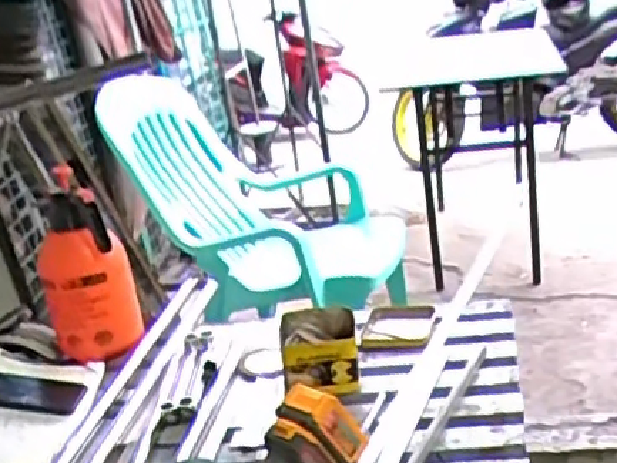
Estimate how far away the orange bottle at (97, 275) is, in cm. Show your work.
Edge pixels: (57, 164), (108, 360)
Actual size ≈ 33.4 cm
Size in pixels = sqrt((108 - 57)^2 + (360 - 164)^2) = 203 px
Focal length ≈ 840 px
Depth = focal length * actual size / size in pixels = 840 * 33.4 / 203 = 138.2 cm
